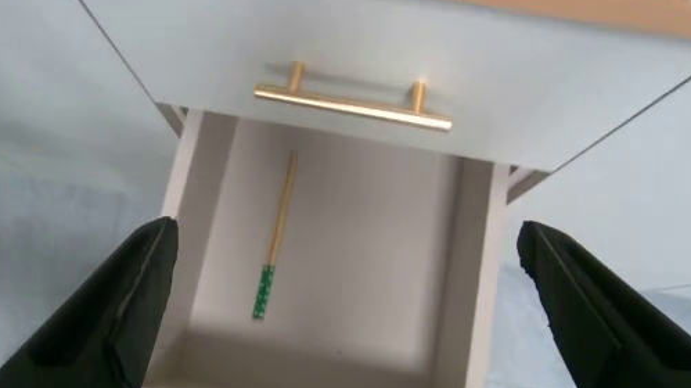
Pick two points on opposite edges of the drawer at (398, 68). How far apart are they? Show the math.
Physical span ~ 36.6 cm
Edge pixels: (95, 17), (638, 110)
Span in pixels = sqrt((638 - 95)**2 + (110 - 17)**2) = 551 px
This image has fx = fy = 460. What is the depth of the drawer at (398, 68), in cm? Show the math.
Distance = focal length * physical span / span in pixels = 460 * 36.6 / 551 = 30.6 cm
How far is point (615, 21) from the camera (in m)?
0.227
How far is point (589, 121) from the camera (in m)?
0.326
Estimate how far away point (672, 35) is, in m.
0.232
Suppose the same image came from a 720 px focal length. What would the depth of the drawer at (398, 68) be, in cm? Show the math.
Distance = focal length * physical span / span in pixels = 720 * 36.6 / 551 = 47.8 cm
